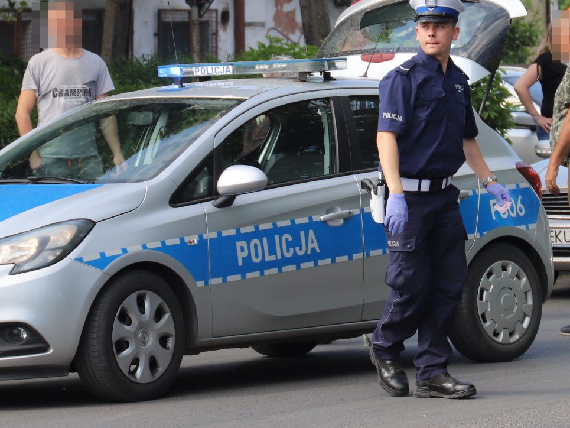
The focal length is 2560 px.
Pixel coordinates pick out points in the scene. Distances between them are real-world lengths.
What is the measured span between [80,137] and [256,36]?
3487 cm

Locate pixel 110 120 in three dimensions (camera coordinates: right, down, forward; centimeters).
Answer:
(-94, -50, 1385)

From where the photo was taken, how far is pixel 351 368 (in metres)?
14.7

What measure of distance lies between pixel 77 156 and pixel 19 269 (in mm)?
1859

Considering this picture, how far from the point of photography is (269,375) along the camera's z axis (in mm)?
14345

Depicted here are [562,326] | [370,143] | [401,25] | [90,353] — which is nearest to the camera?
[90,353]

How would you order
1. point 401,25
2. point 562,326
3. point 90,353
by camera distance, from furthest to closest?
point 401,25, point 562,326, point 90,353

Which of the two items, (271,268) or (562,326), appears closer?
(271,268)

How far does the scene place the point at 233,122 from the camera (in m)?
13.2

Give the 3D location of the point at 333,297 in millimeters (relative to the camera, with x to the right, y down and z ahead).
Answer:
(255, 440, 13524)

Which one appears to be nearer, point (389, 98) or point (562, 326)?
point (389, 98)

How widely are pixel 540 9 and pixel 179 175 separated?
48.3 meters

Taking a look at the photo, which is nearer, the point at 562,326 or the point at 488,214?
the point at 488,214

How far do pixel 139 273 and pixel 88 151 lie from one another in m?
1.45

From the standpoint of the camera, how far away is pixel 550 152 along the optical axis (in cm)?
1870

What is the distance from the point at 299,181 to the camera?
44.3 ft

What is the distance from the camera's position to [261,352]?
1591 centimetres

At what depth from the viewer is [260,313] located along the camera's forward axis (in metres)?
13.0

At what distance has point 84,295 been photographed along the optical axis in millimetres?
11720

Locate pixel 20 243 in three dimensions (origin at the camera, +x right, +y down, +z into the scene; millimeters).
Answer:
(-1213, 134, 11741)

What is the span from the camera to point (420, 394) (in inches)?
494

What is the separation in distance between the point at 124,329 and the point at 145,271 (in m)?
0.36

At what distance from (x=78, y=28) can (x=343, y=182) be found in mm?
3906
